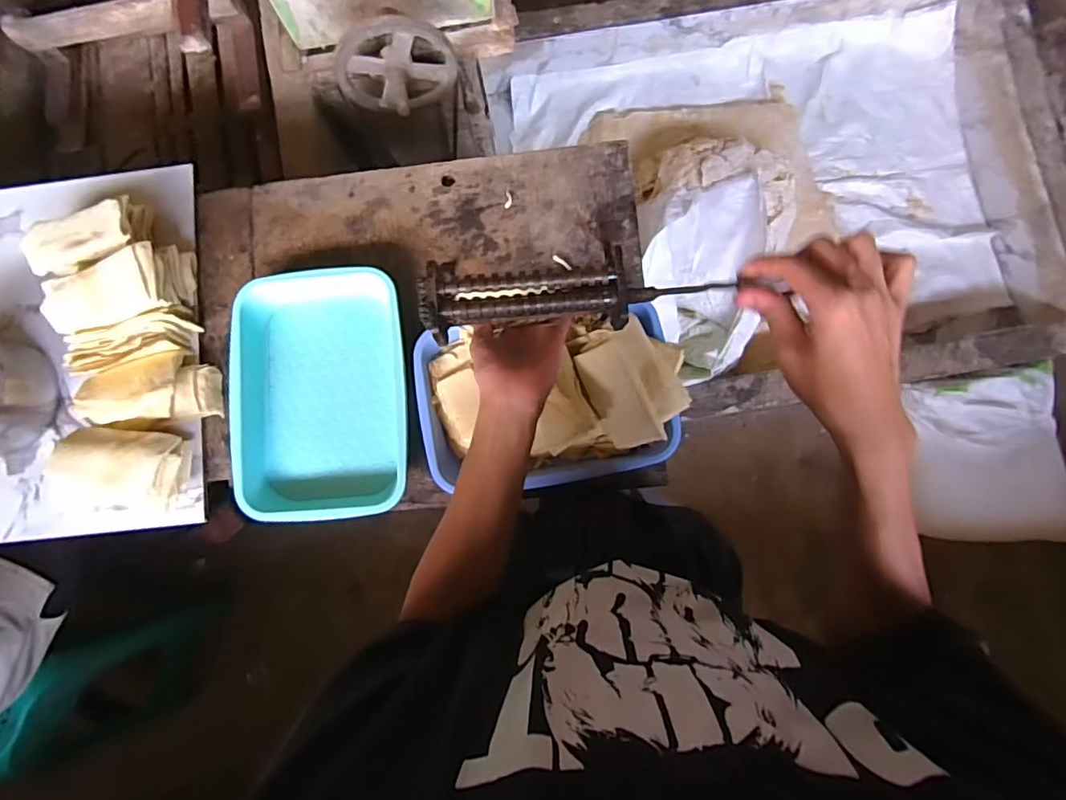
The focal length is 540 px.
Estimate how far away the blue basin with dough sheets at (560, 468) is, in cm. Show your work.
Edges: (417, 418), (681, 420)
Physical size ≈ 32.2 cm
Size in pixels = sqrt((681 - 417)^2 + (420 - 418)^2) = 264 px
Depth = focal length * physical size / size in pixels = 540 * 32.2 / 264 = 65.9 cm
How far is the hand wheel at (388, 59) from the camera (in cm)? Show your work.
Edges: (334, 67), (458, 67)
Physical size ≈ 20.9 cm
Size in pixels = 458 - 334 = 124 px
Depth = focal length * physical size / size in pixels = 540 * 20.9 / 124 = 91.0 cm
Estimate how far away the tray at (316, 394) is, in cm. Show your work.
Edges: (316, 269), (316, 521)
Physical size ≈ 32.3 cm
Size in pixels = 521 - 269 = 252 px
Depth = focal length * physical size / size in pixels = 540 * 32.3 / 252 = 69.2 cm
